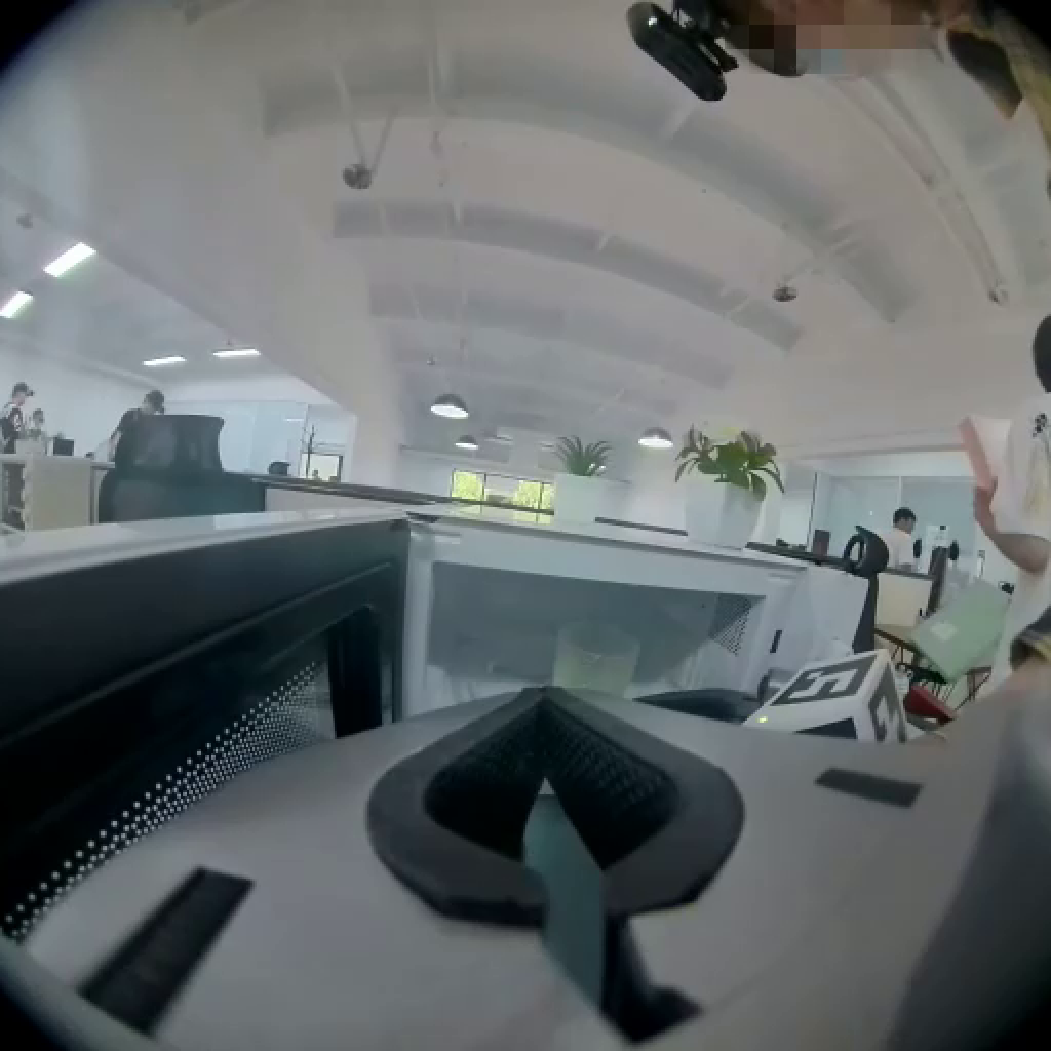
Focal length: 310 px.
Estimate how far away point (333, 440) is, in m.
4.188
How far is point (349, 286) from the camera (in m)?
2.756
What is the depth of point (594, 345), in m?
3.682
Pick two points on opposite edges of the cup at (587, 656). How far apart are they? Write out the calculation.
True span ≈ 7.4 cm
Edge pixels: (554, 651), (637, 664)
Span in pixels = √((637 - 554)² + (664 - 651)²) = 84 px
